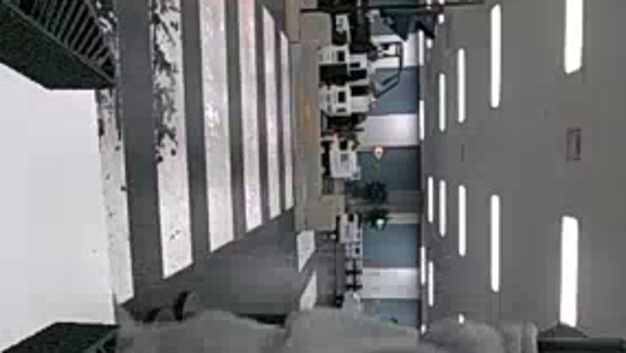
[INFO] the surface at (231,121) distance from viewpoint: 379 centimetres
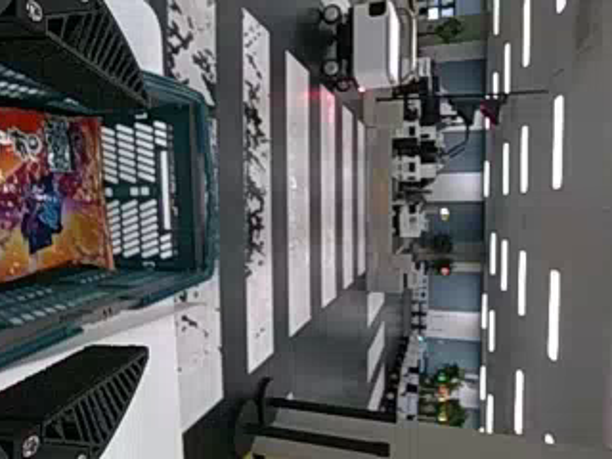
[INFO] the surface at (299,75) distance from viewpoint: 345 centimetres
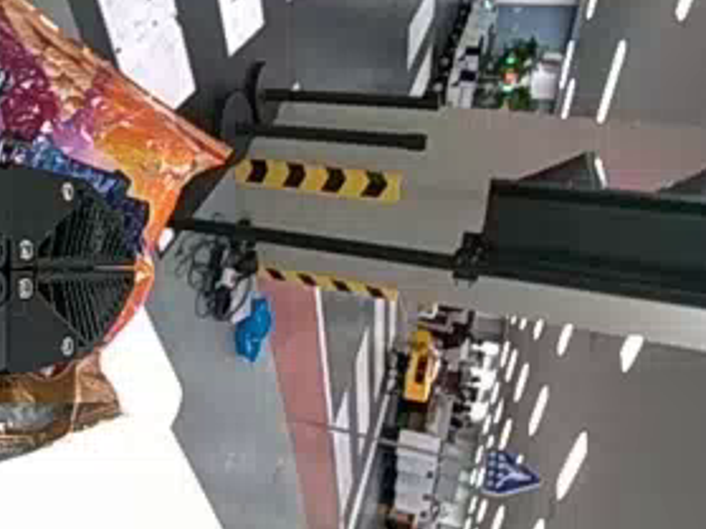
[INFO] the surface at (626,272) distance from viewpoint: 158 centimetres
